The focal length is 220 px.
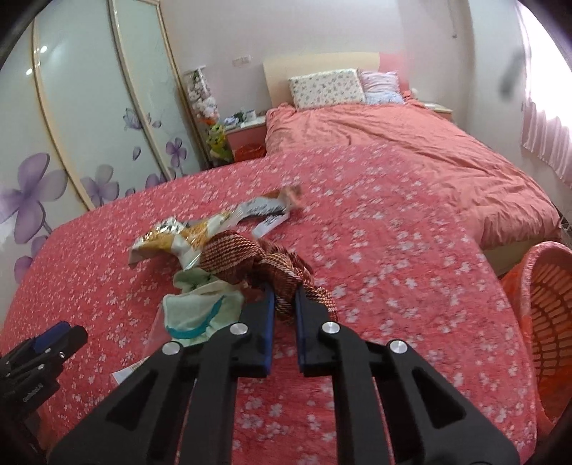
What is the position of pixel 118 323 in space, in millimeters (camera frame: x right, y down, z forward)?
(-189, 100, 181)

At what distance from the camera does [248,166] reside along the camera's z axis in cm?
39.6

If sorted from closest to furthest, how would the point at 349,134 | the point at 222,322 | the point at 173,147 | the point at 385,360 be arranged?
1. the point at 385,360
2. the point at 222,322
3. the point at 349,134
4. the point at 173,147

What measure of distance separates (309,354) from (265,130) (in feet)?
6.655

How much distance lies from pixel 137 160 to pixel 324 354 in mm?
1683

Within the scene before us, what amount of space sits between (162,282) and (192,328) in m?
0.110

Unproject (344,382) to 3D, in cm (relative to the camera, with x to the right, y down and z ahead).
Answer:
(1.7, 4.3, 5.2)

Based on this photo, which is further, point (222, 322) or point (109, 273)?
point (109, 273)

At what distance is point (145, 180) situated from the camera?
1.344m

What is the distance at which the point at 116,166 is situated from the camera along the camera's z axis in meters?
1.038

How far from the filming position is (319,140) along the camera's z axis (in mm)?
1144

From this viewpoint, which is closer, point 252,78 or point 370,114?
point 370,114

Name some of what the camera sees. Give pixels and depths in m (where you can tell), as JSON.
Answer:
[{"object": "orange plastic basket", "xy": [547, 322]}, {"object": "brown woven cloth", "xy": [250, 257], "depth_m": 0.127}]

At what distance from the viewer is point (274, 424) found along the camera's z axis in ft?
0.346

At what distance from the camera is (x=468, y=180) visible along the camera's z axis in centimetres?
63.7

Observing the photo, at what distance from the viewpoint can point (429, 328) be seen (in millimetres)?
131

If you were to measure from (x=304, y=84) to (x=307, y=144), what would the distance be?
1.051 meters

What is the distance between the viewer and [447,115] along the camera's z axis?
1.625 metres
